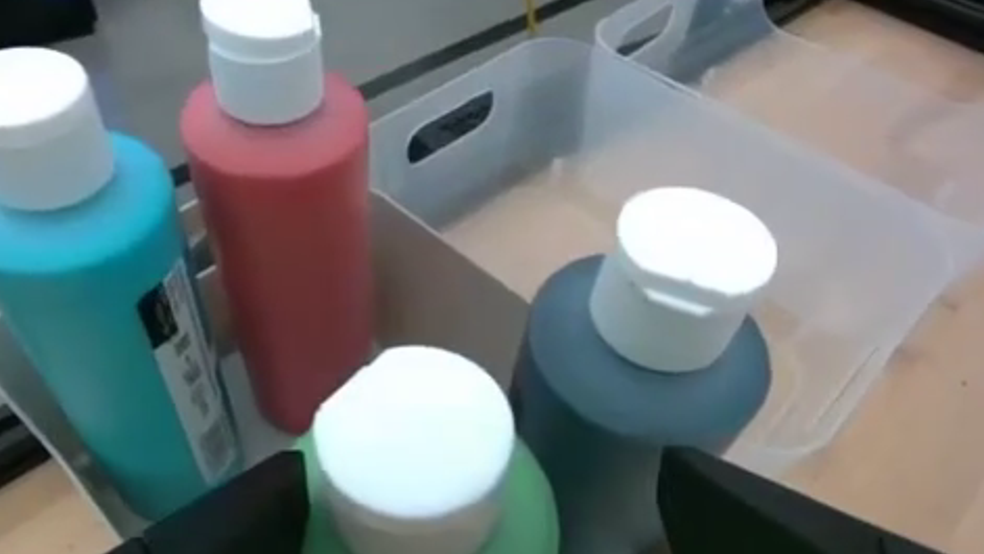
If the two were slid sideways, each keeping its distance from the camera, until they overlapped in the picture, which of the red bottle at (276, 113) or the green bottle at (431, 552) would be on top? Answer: the green bottle
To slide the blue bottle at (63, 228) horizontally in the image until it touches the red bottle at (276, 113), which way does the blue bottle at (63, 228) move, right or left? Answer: right
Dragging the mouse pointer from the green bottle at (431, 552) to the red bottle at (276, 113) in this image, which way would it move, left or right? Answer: left
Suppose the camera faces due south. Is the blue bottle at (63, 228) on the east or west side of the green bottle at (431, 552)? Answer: east
